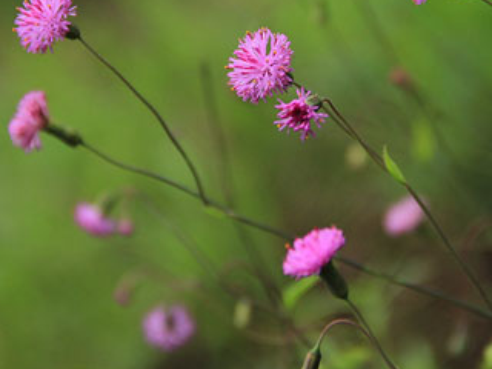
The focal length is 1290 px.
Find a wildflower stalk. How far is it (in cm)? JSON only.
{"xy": [285, 236], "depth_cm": 23.2}
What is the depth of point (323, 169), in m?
0.399
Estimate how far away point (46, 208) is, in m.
0.396
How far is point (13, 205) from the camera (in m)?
0.401
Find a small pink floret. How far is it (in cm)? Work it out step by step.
Pixel: (260, 65)
Endpoints: (242, 99), (279, 33)
Size in the image = √((279 − 242)² + (99 − 33)²) = 76 px
Real size ≈ 1.2 cm
Distance from the camera = focal length × real size / size in the image = 1290 × 1.2 / 76 = 20.4 cm
